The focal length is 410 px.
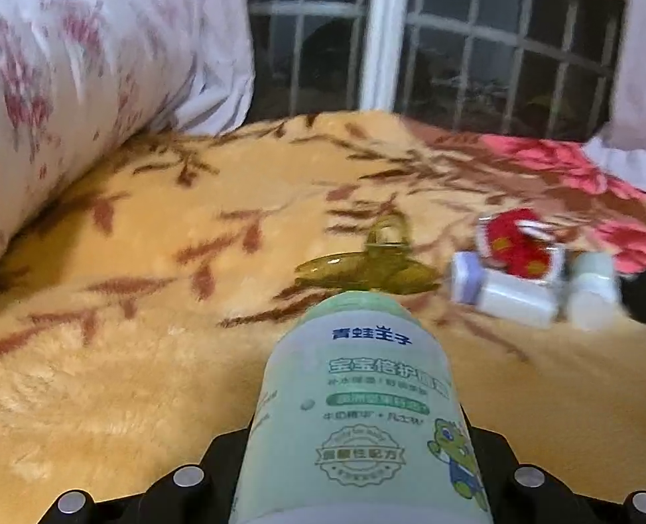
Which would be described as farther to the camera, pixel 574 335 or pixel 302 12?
pixel 302 12

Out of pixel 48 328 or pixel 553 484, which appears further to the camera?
pixel 48 328

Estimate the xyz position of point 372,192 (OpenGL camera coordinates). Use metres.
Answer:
(0.049, 0.070, -0.403)

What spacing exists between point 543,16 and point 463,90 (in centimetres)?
25.3

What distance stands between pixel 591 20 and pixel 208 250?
0.892 metres

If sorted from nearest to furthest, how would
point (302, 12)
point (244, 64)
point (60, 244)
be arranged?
1. point (60, 244)
2. point (244, 64)
3. point (302, 12)

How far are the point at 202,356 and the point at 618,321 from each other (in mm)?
298

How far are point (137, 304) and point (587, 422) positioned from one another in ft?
0.792

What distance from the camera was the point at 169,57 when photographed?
49.2 cm

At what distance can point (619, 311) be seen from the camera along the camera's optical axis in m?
0.273

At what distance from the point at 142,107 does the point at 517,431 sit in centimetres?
49.7

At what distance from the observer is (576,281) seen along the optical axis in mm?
259

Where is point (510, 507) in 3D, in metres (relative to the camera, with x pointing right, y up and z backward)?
(0.035, -0.047, -0.062)

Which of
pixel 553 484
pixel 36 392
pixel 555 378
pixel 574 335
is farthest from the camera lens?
pixel 574 335

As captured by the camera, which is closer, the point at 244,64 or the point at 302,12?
the point at 244,64

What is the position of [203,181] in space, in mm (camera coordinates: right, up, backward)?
(-127, 87, -415)

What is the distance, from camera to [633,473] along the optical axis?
0.365 feet

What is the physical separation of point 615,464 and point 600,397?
4.4cm

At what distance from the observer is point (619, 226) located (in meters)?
0.424

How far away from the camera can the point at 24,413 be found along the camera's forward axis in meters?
0.130

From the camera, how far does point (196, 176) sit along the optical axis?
427 mm

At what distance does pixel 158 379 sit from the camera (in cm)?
16.1

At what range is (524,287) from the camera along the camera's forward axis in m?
0.257
